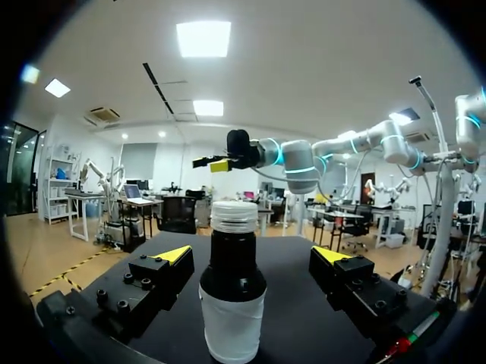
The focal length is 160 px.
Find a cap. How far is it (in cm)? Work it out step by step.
Location: (231, 216)
Endpoints: (211, 217), (257, 217)
Span in pixels = 257 - 211 = 46 px
Physical span: about 3.6 cm
Distance from the camera = focal length * physical span / span in pixels = 160 * 3.6 / 46 = 12.5 cm
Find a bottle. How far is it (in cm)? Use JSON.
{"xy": [231, 283], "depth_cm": 10.5}
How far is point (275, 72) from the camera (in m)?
1.479
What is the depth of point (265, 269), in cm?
39.9
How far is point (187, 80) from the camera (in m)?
1.563
